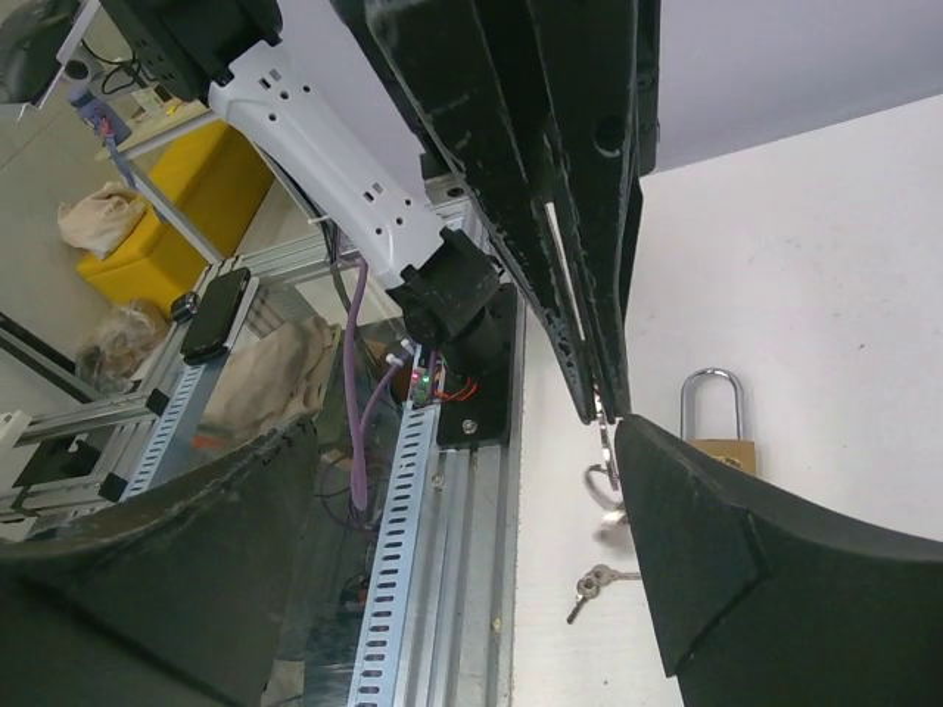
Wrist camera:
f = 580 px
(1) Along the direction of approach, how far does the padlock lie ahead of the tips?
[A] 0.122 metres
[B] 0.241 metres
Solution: [A] 0.122 metres
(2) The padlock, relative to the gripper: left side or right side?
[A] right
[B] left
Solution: [A] right
